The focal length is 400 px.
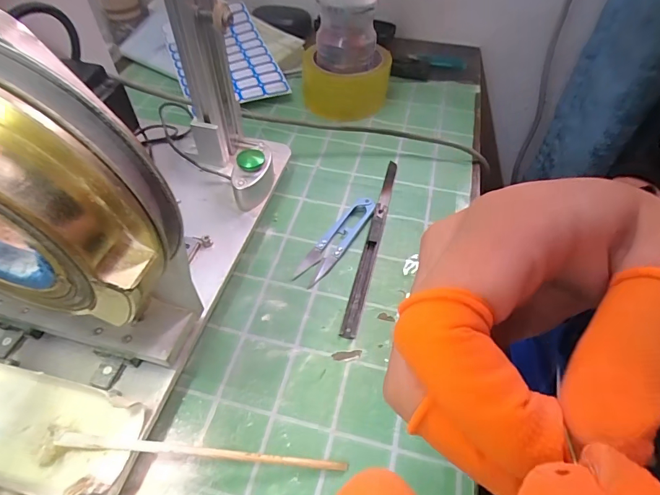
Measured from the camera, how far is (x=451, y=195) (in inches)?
15.03

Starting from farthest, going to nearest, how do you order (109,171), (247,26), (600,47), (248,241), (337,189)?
1. (247,26)
2. (600,47)
3. (337,189)
4. (248,241)
5. (109,171)

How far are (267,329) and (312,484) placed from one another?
0.104 metres

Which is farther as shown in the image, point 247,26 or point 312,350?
point 247,26

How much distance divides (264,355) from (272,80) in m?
0.338

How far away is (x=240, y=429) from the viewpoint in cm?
24.9

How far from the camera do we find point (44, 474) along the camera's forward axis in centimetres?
21.0

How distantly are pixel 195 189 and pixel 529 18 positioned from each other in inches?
20.30

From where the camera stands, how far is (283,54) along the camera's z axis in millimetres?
528

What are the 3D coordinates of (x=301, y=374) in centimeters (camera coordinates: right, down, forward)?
(-1.9, 8.5, 27.1)

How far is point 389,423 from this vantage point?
0.827 ft

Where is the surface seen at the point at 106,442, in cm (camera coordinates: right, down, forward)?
(-12.1, 10.6, 21.9)

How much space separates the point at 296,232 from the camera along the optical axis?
0.352m

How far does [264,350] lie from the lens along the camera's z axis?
28.2cm

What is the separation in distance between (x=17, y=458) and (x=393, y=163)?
0.362 metres

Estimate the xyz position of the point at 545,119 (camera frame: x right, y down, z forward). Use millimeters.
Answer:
(327, -195, 613)

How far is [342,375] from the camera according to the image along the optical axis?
0.890ft

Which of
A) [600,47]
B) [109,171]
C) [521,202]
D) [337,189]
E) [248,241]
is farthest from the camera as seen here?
[600,47]

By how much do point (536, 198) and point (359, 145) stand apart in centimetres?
32.8

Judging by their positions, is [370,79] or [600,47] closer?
[370,79]

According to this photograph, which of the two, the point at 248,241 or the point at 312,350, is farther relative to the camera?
the point at 248,241

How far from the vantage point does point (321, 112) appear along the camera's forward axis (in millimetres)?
455

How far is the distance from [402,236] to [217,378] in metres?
0.187
